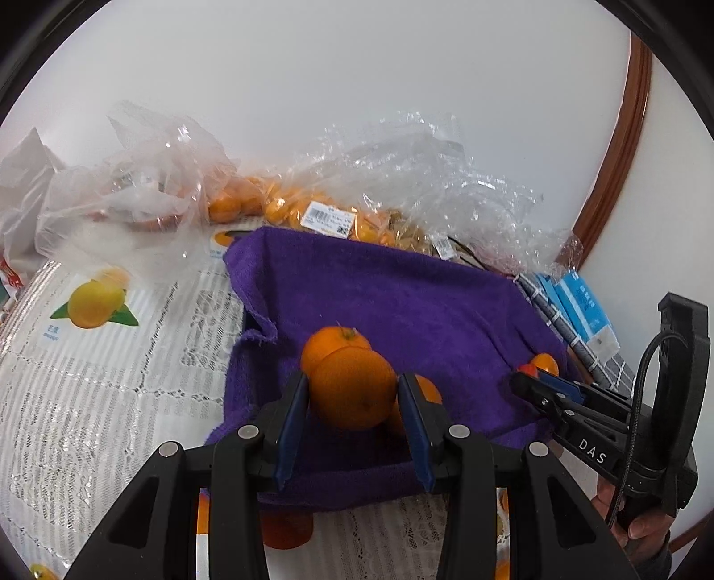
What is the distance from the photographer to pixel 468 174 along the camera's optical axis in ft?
1.263

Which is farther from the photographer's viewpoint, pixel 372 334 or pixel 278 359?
pixel 372 334

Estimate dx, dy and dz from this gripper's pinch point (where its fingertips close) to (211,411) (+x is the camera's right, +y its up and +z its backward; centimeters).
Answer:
(-7.9, -2.3, -0.2)

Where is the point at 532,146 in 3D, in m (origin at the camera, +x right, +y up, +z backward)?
(0.351, 0.319, -0.378)

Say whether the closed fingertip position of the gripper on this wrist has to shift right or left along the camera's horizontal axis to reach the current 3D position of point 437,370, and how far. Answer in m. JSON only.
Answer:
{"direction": "right", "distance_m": 0.069}

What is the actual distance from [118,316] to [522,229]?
0.644 metres

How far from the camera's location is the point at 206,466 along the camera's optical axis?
0.063 m

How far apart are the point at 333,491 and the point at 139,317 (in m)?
0.173

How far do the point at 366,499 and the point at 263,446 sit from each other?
7.3 cm

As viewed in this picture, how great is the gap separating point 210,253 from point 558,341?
15.44 inches

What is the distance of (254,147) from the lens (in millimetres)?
319

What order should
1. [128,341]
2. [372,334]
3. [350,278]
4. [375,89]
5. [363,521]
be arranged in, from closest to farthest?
[363,521]
[128,341]
[372,334]
[350,278]
[375,89]

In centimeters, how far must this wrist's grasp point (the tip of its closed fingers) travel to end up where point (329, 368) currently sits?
1.9

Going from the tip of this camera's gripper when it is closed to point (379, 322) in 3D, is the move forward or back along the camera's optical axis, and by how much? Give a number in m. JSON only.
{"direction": "forward", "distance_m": 0.102}

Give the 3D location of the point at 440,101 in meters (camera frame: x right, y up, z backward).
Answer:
(0.136, 0.323, -0.317)

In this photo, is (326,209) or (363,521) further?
(326,209)

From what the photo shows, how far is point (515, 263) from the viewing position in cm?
40.0

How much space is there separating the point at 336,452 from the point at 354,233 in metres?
0.239

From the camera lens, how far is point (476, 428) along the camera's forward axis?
0.177 meters

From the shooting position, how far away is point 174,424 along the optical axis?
0.118 metres

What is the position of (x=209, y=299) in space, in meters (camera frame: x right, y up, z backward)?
(-0.112, 0.008, -0.194)

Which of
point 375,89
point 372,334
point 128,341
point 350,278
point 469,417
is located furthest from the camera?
point 375,89

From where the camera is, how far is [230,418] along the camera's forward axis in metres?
0.095

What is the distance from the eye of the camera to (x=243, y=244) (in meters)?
0.205

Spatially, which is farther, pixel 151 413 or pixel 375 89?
pixel 375 89

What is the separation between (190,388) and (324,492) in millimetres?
98

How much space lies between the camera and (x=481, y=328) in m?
0.278
